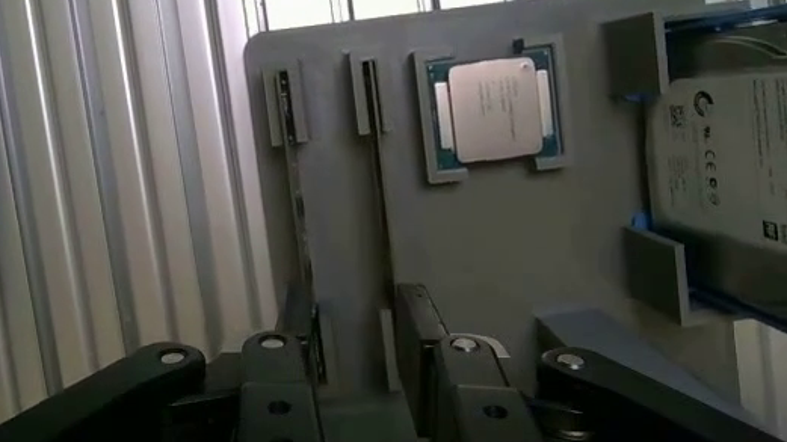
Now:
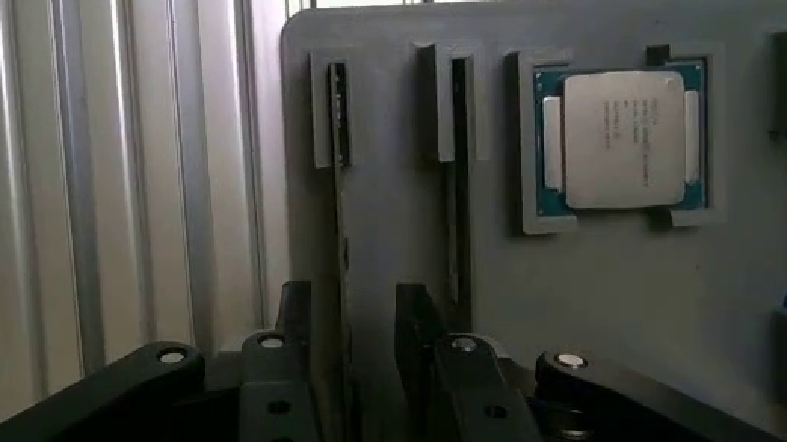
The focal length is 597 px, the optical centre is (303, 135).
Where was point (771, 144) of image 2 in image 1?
[610, 104]
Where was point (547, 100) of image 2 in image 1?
[438, 85]
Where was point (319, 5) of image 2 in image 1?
[270, 28]
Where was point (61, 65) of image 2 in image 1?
[84, 87]
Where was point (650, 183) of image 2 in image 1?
[517, 139]
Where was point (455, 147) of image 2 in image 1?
[369, 123]
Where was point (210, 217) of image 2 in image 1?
[203, 191]
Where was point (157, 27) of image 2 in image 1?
[153, 54]
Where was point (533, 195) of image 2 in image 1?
[434, 155]
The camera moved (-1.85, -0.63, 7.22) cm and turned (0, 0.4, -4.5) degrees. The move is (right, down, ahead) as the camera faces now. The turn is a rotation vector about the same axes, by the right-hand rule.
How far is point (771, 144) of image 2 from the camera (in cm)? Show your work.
In image 1: (610, 104)
Lens distortion: small
Without the rotation = (610, 104) rotated by (0, -0.4, 4.5) degrees = (606, 128)
Parallax in x = 606 - 771 = -165 px
Pixels from centre = 606 - 303 = 303 px
Depth = (focal length × move right - pixels from centre × move ahead) / parallax = (597 × (-1.85) - 303 × 7.22) / (-165) = (-1104.45 - 2187.66) / (-165) = -3292.11 / (-165) = 20.0 cm
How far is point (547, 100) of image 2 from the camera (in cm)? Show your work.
In image 1: (438, 85)
Lens distortion: small
Without the rotation = (438, 85) rotated by (0, -0.4, 4.5) degrees = (437, 96)
Parallax in x = 437 - 547 = -110 px
Pixels from centre = 437 - 303 = 134 px
Depth = (focal length × move right - pixels from centre × move ahead) / parallax = (597 × (-1.85) - 134 × 7.22) / (-110) = (-1104.45 - 967.48) / (-110) = -2071.93 / (-110) = 18.8 cm
